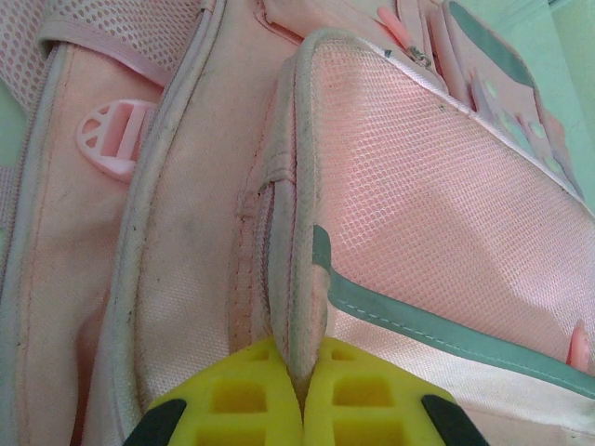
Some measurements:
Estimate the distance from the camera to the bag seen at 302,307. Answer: Maybe 0.082 m.
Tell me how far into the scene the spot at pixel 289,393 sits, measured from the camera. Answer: Depth: 0.065 m.
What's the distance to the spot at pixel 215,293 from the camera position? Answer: Looks like 0.112 m.
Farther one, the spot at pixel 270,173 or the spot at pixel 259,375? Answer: That's the spot at pixel 270,173.
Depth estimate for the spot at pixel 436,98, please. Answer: It's roughly 0.140 m from the lens.
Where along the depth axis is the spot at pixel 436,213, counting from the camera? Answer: Approximately 0.132 m.
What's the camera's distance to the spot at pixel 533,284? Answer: Its depth is about 0.158 m.
